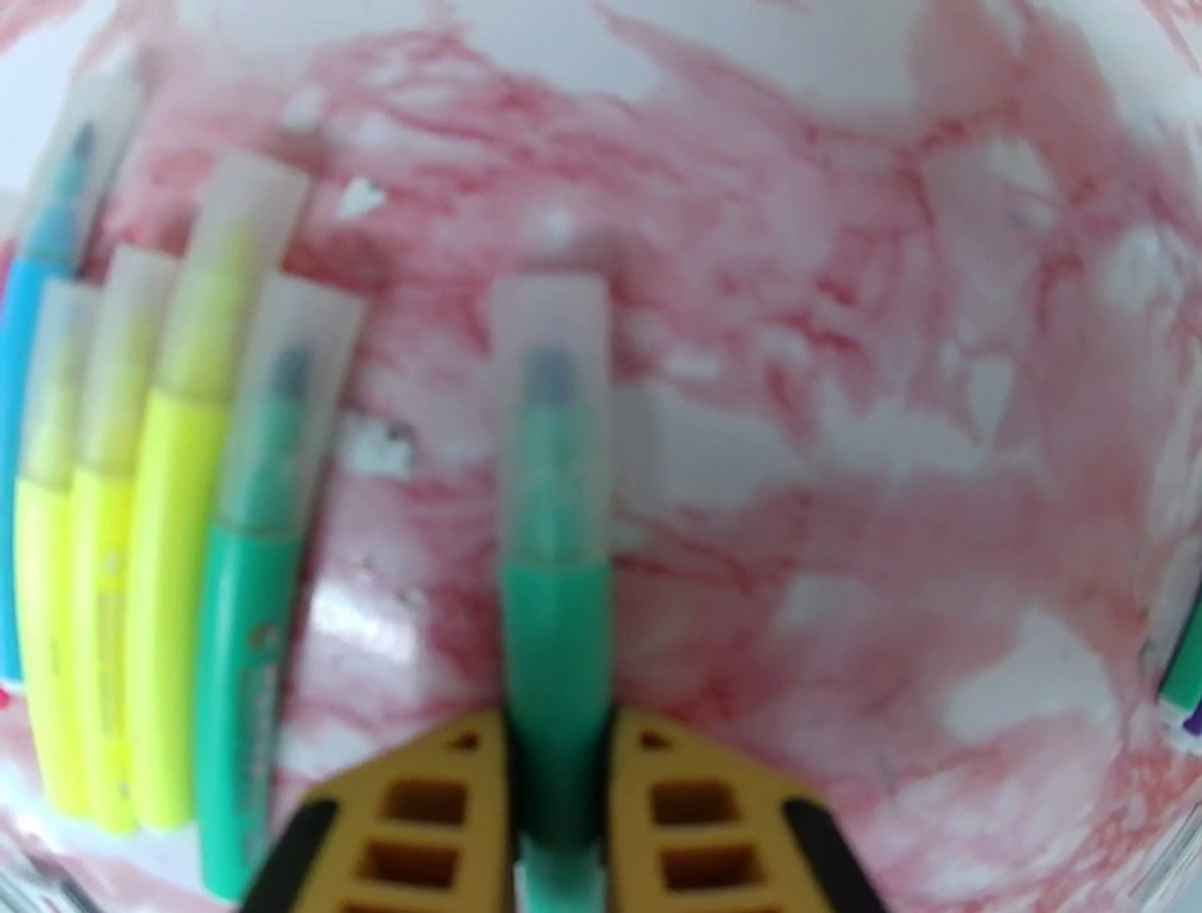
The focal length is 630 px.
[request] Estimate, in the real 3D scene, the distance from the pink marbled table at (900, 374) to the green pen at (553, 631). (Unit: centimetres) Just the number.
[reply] 6.3
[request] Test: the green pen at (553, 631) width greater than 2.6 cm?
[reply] No.
